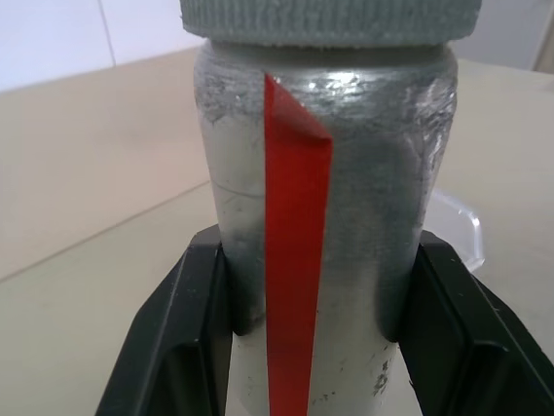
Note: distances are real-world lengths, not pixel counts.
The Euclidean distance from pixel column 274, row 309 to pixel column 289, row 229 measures 18 millimeters.
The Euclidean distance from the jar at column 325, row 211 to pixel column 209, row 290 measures 25 millimeters.
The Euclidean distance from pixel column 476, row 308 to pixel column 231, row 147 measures 49 millimeters.
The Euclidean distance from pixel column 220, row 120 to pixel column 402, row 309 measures 54 millimeters.
